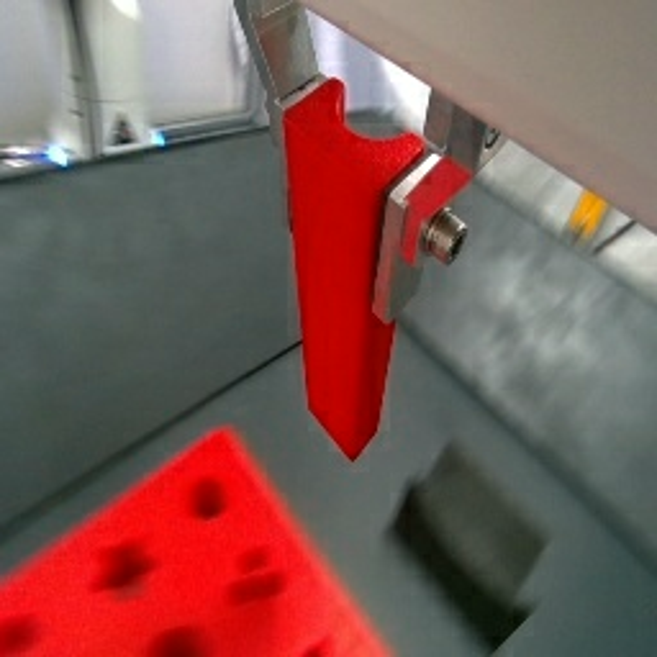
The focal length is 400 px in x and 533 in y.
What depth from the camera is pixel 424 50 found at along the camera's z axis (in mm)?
74

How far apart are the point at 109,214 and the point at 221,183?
12.9cm

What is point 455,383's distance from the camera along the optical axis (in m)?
0.563

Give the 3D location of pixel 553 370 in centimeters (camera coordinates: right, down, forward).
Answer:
(30.4, 3.9, 52.2)

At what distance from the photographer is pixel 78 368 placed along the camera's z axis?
1.219 ft

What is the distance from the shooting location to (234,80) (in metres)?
0.988

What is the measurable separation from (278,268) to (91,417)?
9.74 inches

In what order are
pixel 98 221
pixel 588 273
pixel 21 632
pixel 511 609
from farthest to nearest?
pixel 588 273, pixel 98 221, pixel 511 609, pixel 21 632

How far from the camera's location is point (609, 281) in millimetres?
522

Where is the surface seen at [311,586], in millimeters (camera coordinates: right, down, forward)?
(-7, 149, 311)

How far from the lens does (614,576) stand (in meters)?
0.432

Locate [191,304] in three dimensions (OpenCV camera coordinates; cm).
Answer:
(-14.3, -2.3, 44.3)

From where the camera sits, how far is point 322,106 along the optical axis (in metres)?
0.125

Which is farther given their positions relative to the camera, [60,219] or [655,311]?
[655,311]

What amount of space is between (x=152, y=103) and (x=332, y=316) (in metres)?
0.868

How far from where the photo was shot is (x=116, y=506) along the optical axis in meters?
0.316

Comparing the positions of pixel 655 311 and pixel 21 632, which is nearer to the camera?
pixel 21 632

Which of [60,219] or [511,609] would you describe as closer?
[511,609]

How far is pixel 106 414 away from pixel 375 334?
0.329 meters

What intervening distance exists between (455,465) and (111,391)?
1.189 ft

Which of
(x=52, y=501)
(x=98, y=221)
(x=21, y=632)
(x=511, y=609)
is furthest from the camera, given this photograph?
(x=98, y=221)

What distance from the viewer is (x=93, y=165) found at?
1.272 ft

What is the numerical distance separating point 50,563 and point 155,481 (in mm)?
81
